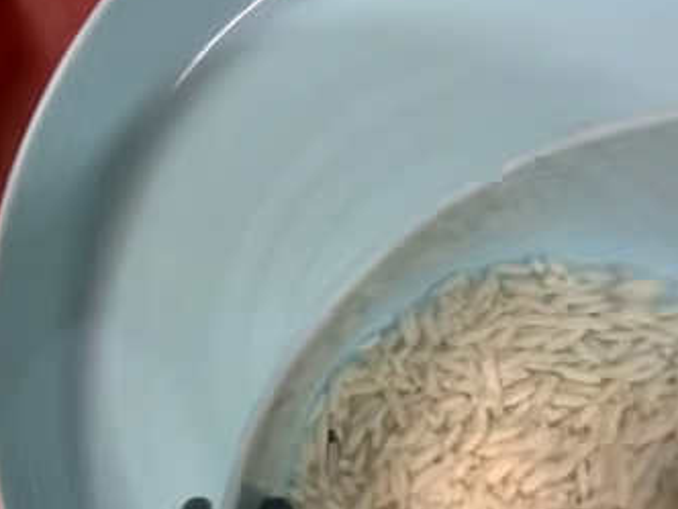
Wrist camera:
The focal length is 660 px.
depth from camera for point (668, 420)
Report lengths in m. No need to be exact.
Around 0.13 metres.
What's the z-distance of point (278, 111) from the camera? Report lengths in m. No need to be exact.
Close to 0.12 metres.
Can you estimate how far point (668, 420) is from the plate near (139, 246)? Report lengths in m. No need to be exact.
It's about 0.10 metres.
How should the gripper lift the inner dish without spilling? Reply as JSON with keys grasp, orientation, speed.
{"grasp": "pinch the rim gently, keeping the fingers out of the contents as far as possible", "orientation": "keep it level", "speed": "slow and smooth"}
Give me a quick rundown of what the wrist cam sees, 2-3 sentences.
A close, slightly blurry view of a smaller dish holding pale, rice-like grains, sitting in or on a larger light blue dish. A bit of red surface shows in the top left corner. Two small dark tips poke in at the bottom edge, probably the gripper's.
Is the plate near (139, 246) more distant from the camera than 0.21 metres? Write 1 for yes and 0 for no.
0
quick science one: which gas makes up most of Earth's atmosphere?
Nitrogen
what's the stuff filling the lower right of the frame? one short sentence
It's a pile of pale, elongated grains that look like uncooked rice.
